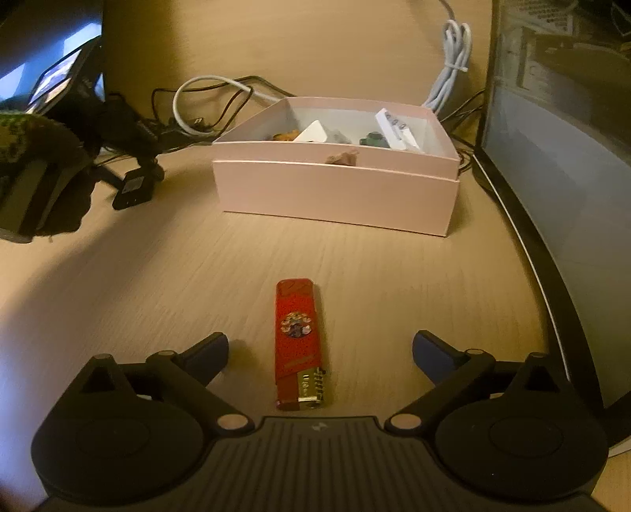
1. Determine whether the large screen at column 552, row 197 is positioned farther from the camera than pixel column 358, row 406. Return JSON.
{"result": true}
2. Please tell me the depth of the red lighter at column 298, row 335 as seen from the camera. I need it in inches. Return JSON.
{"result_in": 5.8}
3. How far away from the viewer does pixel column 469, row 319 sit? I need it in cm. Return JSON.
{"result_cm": 16.7}
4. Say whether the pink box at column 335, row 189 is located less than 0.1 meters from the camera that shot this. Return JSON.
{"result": false}
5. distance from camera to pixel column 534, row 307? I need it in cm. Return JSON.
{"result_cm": 17.1}
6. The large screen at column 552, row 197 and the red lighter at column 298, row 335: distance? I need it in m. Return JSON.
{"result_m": 0.190}
